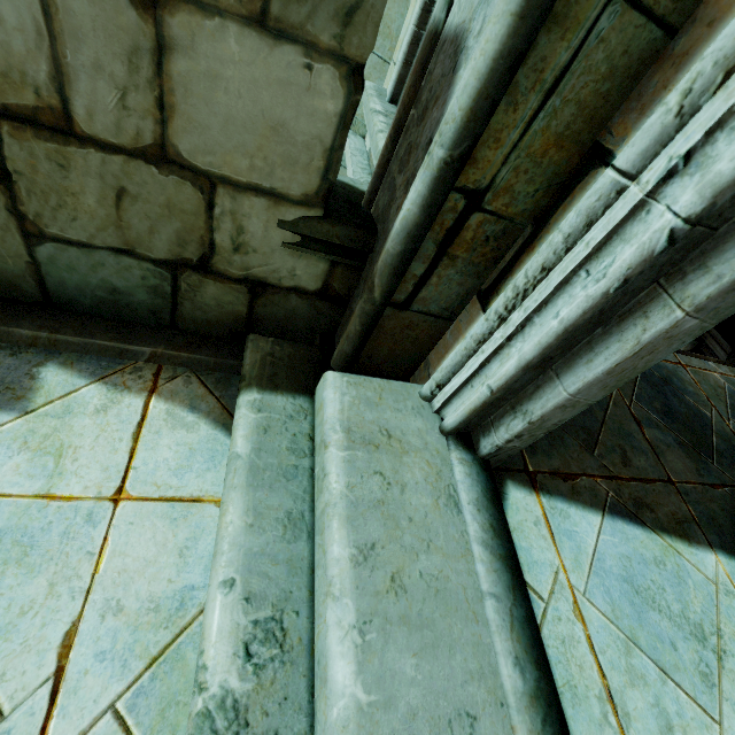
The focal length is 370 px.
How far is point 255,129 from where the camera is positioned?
1090 millimetres

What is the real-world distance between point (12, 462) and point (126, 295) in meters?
0.72

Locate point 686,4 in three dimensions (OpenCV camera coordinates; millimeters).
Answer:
(673, -768, 776)

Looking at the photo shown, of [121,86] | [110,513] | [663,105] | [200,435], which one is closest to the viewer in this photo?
[663,105]

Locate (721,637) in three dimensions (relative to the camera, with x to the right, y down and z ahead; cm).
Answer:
(138, 105, 143)

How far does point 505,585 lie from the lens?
113 cm

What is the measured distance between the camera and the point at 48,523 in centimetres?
119

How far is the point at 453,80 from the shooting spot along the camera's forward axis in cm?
100

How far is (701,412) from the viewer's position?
243cm

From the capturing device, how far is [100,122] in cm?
104

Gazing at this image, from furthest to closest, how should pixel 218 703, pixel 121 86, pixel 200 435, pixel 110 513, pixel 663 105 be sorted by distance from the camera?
pixel 200 435 > pixel 110 513 > pixel 121 86 > pixel 218 703 > pixel 663 105

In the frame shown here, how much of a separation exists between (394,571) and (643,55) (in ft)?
4.67

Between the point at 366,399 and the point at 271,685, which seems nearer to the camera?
the point at 271,685

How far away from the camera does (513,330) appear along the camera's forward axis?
1.09 m

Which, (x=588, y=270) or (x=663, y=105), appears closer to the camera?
(x=663, y=105)

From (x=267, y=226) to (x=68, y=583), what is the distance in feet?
4.30

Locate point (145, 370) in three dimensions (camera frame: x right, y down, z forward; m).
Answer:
(-0.97, 0.01, 1.61)

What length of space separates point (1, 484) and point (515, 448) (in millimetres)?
1741

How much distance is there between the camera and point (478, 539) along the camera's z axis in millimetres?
1187

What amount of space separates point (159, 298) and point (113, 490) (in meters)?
0.78

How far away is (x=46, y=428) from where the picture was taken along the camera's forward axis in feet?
4.40

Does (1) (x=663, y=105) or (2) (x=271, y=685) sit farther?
(2) (x=271, y=685)

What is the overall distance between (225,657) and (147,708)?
1.03 ft
